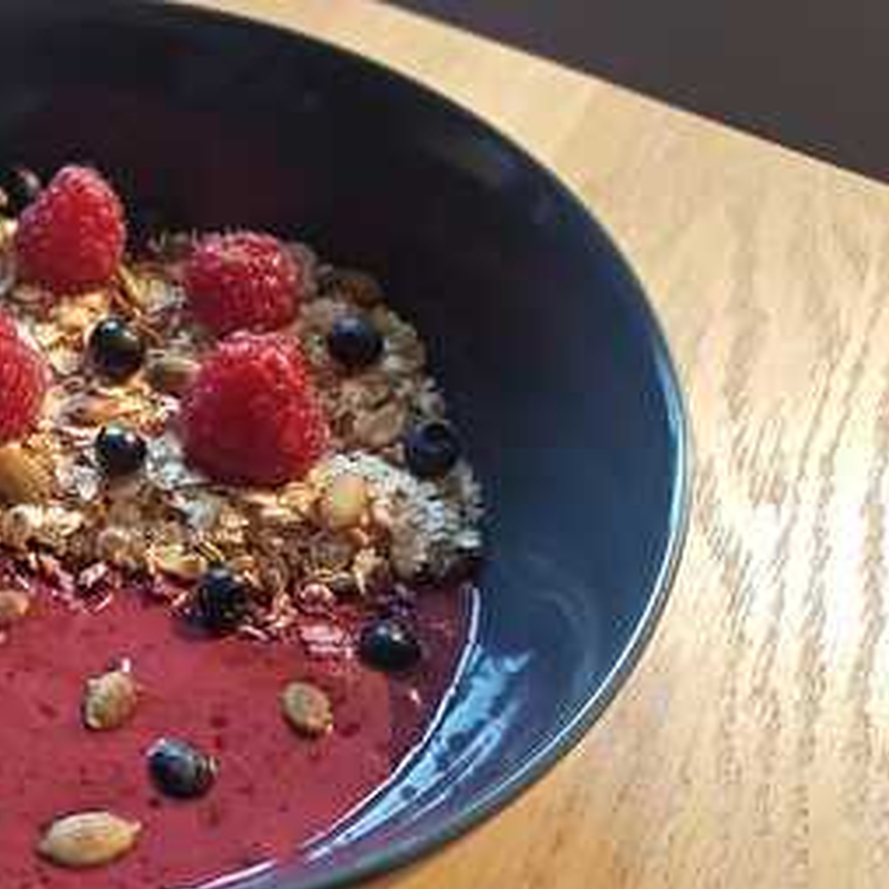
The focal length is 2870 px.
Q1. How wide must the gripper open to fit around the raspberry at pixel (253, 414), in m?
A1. 0.020 m

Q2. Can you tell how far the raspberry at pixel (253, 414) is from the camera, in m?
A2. 0.406 m

